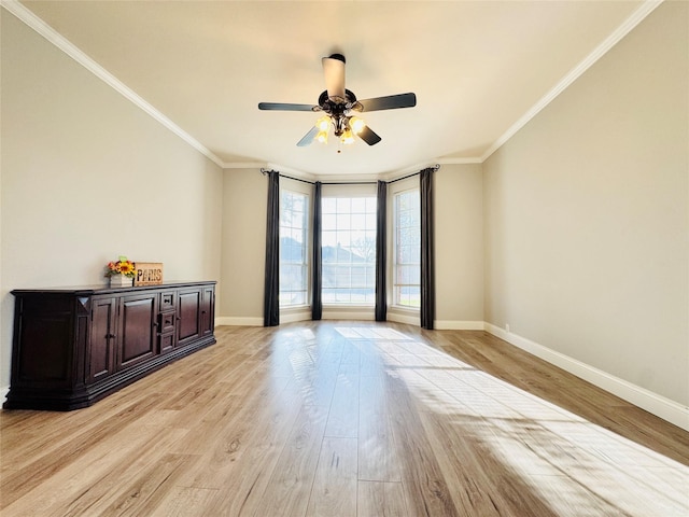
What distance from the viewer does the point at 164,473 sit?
1436 mm

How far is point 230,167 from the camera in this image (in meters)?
5.45

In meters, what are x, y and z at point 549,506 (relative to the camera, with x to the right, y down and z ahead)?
(0.86, 1.04, 1.25)

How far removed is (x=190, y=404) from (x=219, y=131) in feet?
11.4

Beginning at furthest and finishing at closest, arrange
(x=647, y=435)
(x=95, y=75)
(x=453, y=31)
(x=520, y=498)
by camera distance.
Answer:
(x=95, y=75), (x=453, y=31), (x=647, y=435), (x=520, y=498)

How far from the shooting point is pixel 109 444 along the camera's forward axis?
5.52ft

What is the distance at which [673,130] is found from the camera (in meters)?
1.96

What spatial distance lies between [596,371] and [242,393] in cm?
298

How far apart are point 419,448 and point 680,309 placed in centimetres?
189

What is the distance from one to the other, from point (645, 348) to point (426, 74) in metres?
2.82

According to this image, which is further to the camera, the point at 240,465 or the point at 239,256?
the point at 239,256

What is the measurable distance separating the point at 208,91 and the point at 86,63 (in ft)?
3.24

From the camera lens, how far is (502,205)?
14.2ft

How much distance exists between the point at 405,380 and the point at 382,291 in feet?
10.2

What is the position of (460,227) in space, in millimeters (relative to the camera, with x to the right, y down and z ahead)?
(1970, -522, 5113)

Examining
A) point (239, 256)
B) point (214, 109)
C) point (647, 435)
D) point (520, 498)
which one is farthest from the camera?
point (239, 256)

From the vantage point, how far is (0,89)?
2074 mm

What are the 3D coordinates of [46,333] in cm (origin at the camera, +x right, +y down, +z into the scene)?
(-215, 54, 217)

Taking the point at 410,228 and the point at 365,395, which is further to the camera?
the point at 410,228

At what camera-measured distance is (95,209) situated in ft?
9.31

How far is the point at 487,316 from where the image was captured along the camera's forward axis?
4848 mm

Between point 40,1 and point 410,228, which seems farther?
point 410,228

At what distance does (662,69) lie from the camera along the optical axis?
79.7 inches
